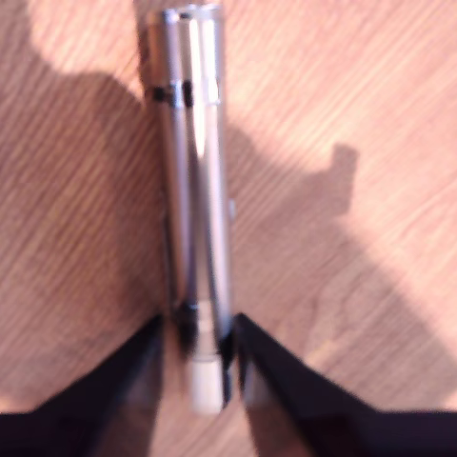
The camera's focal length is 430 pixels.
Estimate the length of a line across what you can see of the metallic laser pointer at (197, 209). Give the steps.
True size: about 1.6 cm
Endpoints: (168, 210), (227, 208)
Apparent size = sqrt((227 - 168)^2 + (210 - 208)^2) = 59 px
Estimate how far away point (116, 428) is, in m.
0.084
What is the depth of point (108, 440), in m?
0.079
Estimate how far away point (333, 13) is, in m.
0.113
